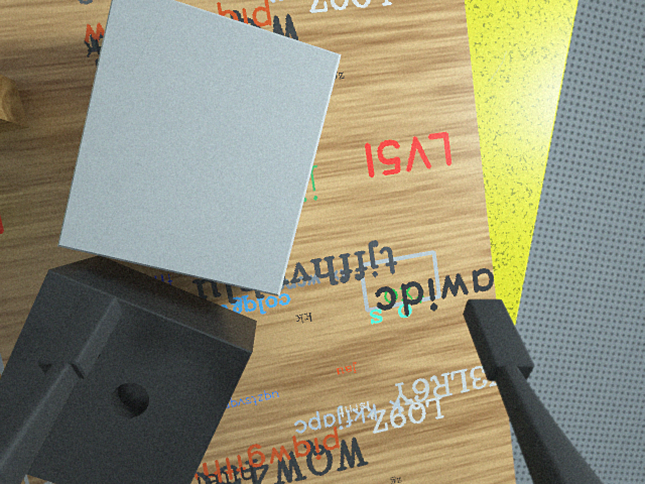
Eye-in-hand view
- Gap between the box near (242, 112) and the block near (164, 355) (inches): 0.3
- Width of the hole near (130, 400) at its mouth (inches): 0.5
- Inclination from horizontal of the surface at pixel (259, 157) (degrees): 0
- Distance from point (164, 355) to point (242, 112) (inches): 3.5
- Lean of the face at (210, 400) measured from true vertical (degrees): 90
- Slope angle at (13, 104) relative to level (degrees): 90
